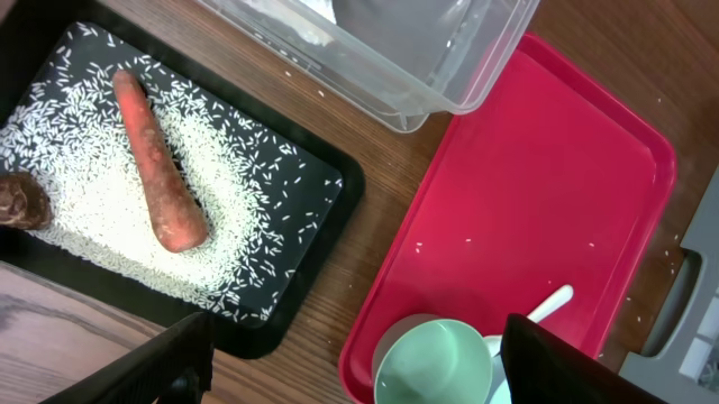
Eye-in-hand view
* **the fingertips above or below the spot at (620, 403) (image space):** Above
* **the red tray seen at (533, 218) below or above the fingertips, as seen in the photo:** Above
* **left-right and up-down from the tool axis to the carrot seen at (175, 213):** Left 138mm / down 54mm
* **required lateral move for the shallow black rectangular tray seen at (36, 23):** Left
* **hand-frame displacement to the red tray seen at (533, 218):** Right 191mm / down 120mm / forward 284mm
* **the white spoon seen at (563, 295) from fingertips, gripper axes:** Right 234mm / down 207mm / forward 258mm
